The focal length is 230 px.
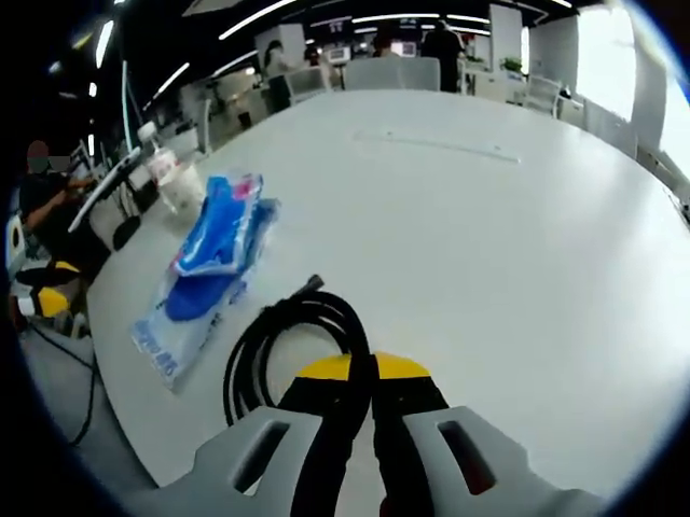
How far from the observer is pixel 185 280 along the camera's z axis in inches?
7.56

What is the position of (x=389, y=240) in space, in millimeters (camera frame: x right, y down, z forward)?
(30, -9, 201)

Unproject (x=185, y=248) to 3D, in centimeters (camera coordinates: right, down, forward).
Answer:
(-16.3, -0.2, 17.5)

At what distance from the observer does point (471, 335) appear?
13.3cm

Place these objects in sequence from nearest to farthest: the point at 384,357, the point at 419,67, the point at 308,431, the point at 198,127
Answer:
the point at 308,431 < the point at 384,357 < the point at 419,67 < the point at 198,127

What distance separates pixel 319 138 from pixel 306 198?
21.6 cm

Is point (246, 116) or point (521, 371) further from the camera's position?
point (246, 116)

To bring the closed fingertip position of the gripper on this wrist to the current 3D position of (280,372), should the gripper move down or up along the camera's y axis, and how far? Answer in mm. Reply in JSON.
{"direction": "down", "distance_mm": 28}

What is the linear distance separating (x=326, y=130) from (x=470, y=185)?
334 mm

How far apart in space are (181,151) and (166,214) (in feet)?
5.470

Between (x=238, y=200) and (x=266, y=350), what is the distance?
6.49 inches

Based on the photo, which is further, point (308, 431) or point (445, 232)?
point (445, 232)

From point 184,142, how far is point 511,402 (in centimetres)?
219.6

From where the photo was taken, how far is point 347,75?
836 millimetres

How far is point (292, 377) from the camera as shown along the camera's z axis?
13.1cm

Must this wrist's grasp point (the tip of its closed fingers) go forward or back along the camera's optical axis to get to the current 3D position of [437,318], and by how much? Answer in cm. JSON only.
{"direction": "forward", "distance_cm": 1.9}

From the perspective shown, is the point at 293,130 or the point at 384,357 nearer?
the point at 384,357

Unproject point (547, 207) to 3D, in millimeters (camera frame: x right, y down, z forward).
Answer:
(234, -53, 204)

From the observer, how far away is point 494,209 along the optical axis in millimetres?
211

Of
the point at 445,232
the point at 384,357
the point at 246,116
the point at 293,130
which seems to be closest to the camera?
the point at 384,357

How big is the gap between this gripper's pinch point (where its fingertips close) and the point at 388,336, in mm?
19

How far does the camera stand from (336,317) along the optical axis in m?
0.143

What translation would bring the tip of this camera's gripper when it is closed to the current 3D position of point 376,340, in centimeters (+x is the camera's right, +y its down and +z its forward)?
(0.2, 0.4, 1.5)

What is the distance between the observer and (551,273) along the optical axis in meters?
0.149

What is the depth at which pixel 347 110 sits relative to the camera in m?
0.553

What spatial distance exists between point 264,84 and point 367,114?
11.795 feet

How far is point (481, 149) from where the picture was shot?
31.1 cm
